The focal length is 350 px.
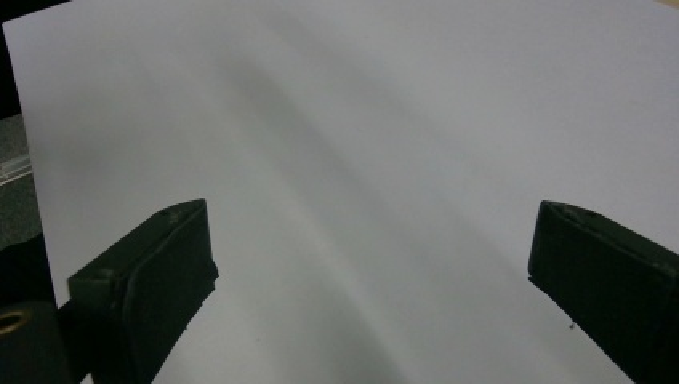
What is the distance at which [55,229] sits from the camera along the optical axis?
0.681 feet

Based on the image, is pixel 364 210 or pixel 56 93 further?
pixel 56 93

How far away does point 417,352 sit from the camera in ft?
0.51

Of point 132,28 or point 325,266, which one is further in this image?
point 132,28

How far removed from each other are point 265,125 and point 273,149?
2.5cm

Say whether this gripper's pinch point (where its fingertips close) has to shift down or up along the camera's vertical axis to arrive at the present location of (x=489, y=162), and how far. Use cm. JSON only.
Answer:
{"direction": "up", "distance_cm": 2.4}

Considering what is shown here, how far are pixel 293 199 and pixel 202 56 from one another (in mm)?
177

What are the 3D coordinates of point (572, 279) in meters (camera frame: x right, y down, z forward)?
(0.053, 0.020, 0.078)

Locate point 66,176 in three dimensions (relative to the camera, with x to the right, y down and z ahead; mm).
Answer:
(-182, -10, 231)

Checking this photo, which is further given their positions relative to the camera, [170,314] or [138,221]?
[138,221]

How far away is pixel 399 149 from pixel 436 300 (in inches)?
3.86

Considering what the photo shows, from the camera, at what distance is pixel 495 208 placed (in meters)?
0.20

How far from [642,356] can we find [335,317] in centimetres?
12.2

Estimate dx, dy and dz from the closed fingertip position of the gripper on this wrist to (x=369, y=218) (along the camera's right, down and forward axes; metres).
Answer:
(0.008, 0.009, 0.084)

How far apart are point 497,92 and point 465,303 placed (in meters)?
0.16

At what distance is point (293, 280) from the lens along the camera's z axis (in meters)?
0.18

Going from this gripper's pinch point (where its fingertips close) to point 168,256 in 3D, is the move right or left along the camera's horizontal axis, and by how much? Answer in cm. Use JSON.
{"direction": "left", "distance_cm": 4.3}

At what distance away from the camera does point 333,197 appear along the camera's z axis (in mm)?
206

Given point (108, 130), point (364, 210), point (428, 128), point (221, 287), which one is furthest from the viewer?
point (108, 130)

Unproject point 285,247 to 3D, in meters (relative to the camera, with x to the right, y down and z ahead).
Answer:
(-0.029, 0.030, 0.190)

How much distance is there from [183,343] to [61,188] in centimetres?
14.4

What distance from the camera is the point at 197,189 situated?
8.53 inches

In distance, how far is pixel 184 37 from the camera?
319 millimetres

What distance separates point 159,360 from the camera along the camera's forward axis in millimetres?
66

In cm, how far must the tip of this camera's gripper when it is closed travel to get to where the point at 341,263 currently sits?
7.7

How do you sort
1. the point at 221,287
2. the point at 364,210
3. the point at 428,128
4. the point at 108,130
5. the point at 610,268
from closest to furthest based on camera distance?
the point at 610,268
the point at 221,287
the point at 364,210
the point at 428,128
the point at 108,130

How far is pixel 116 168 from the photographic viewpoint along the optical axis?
0.23m
